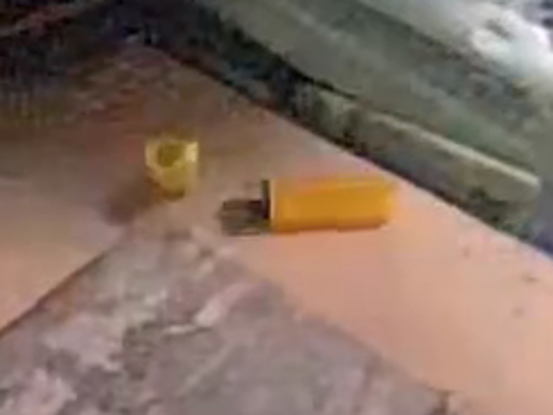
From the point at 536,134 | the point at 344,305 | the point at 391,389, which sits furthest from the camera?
the point at 536,134

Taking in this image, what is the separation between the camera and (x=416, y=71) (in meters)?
0.868

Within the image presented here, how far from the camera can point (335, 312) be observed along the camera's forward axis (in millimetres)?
754

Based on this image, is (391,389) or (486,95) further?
(486,95)

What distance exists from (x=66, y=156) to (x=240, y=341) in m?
0.183

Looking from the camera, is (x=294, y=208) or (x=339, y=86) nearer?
(x=294, y=208)

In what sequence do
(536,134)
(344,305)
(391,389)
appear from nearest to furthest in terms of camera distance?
(391,389) < (344,305) < (536,134)

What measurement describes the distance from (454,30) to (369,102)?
6.3 centimetres

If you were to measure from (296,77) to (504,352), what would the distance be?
0.225 meters

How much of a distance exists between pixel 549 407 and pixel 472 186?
150mm

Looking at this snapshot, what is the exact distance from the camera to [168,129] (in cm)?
82.0

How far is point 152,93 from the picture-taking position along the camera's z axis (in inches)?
33.12

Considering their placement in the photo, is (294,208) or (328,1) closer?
(294,208)

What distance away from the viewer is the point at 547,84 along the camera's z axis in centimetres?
84.0

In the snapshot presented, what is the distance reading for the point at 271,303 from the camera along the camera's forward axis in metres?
0.682

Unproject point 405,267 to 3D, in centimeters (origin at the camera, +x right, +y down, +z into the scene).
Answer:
(6.4, 3.0, 76.4)

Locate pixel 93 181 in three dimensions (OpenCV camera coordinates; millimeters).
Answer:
(-95, -13, 784)

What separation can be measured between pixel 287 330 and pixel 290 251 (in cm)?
9.9

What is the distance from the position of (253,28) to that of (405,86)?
94mm

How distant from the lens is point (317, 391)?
650 millimetres

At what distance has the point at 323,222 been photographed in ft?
2.554

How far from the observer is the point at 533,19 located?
33.93 inches

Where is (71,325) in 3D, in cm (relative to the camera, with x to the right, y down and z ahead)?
(-9.2, 5.3, 67.1)
